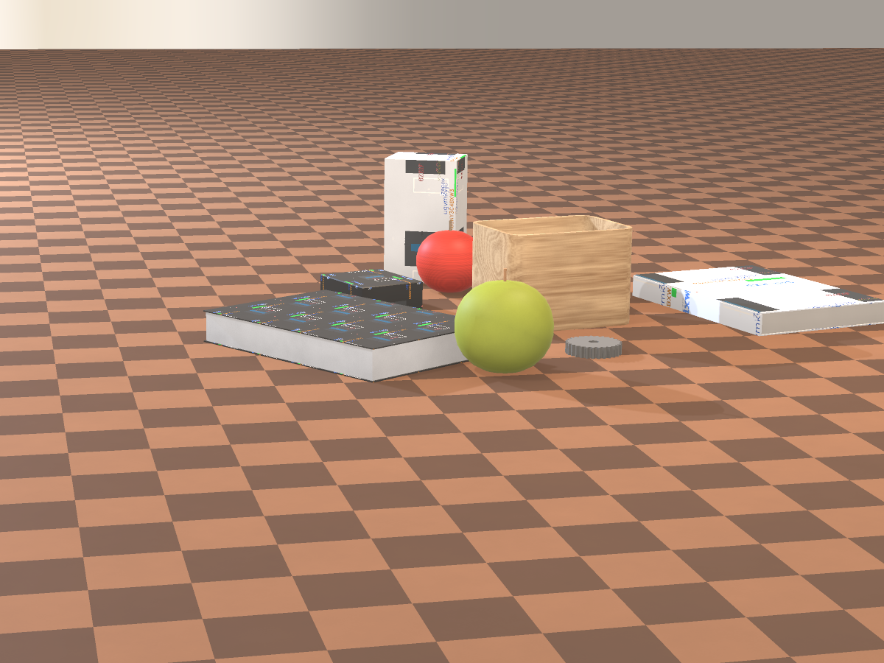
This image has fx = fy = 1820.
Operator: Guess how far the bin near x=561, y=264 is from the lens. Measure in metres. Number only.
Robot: 1.63
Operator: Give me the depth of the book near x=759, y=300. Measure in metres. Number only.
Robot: 1.68
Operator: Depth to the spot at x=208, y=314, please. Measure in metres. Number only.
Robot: 1.57
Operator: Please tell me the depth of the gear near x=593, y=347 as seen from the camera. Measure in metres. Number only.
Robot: 1.53
